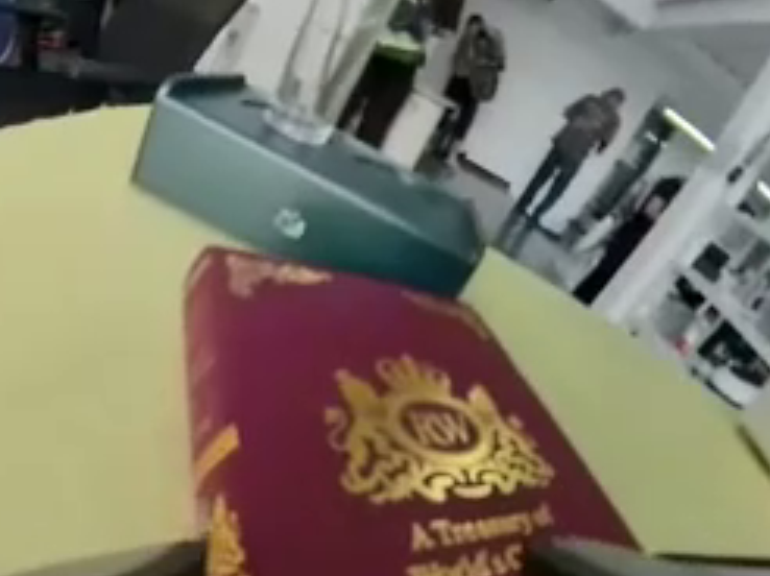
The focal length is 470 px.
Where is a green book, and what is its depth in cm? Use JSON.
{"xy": [305, 186], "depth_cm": 29.7}
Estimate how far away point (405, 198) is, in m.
0.343
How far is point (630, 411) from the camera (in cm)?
42.1
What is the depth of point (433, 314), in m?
0.267
